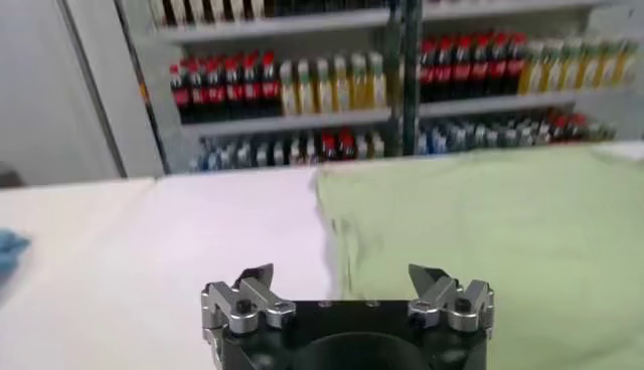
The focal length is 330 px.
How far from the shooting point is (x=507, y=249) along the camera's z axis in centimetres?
33.4

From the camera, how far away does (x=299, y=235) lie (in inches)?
14.83

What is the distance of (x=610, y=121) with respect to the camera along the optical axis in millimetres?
1397

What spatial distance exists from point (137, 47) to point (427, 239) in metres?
1.301

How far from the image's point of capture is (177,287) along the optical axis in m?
0.323

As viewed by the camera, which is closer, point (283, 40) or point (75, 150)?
point (283, 40)

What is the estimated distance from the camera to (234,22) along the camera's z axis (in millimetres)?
1075

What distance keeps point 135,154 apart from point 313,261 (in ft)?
7.082

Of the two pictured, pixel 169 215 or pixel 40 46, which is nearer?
pixel 169 215

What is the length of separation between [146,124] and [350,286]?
2092 mm

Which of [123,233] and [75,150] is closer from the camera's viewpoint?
[123,233]

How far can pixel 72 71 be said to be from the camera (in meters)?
1.853

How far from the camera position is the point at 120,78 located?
1.881m

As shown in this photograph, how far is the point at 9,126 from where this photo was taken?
1992 mm

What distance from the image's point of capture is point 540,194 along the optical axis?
41.2 cm

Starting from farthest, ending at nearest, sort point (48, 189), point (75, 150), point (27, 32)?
point (75, 150)
point (27, 32)
point (48, 189)

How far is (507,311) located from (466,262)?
0.060 m

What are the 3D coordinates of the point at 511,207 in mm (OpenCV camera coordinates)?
(226, 20, 394)

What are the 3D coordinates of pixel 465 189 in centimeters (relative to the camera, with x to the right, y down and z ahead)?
(18.7, -0.1, 43.3)

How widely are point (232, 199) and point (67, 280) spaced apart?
0.198 meters

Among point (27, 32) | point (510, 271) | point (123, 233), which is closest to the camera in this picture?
point (510, 271)

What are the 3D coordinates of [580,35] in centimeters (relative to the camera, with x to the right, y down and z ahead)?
(97.3, -58.3, 124.0)

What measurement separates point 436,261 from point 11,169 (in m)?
2.793
